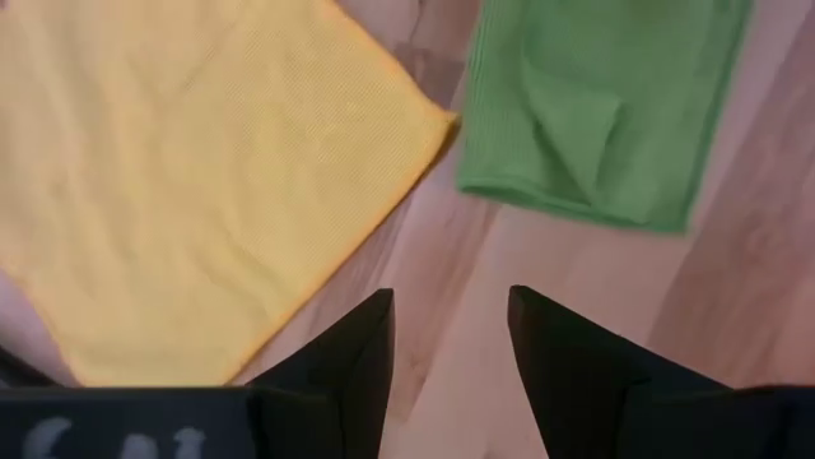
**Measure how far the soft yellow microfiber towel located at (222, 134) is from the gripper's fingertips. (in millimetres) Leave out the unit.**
200

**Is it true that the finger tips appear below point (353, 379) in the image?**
No.

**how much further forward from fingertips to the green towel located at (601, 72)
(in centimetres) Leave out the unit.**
11.3

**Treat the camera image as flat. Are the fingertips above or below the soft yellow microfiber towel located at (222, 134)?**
Below.

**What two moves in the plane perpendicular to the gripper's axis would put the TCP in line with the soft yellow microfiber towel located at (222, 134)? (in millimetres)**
124 to the left; 27 up

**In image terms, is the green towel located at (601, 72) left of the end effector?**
No.

